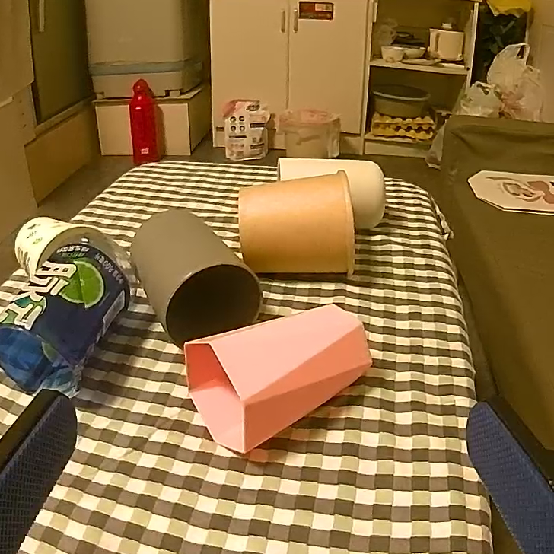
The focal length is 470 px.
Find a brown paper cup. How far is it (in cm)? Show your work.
Pixel: (297, 227)
Edges: (239, 227), (353, 223)
Span in pixels = √((353 − 239)² + (227 − 223)²) = 114 px
Real span ≈ 8.8 cm
Distance = focal length × real span ÷ span in pixels = 470 × 8.8 ÷ 114 = 36.3 cm
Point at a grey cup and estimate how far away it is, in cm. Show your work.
Pixel: (191, 262)
Edges: (147, 297), (234, 253)
Span in pixels = √((234 − 147)² + (297 − 253)²) = 97 px
Real span ≈ 6.6 cm
Distance = focal length × real span ÷ span in pixels = 470 × 6.6 ÷ 97 = 32.0 cm
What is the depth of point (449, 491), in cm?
21.8
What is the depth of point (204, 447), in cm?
25.2
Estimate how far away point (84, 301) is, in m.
0.279
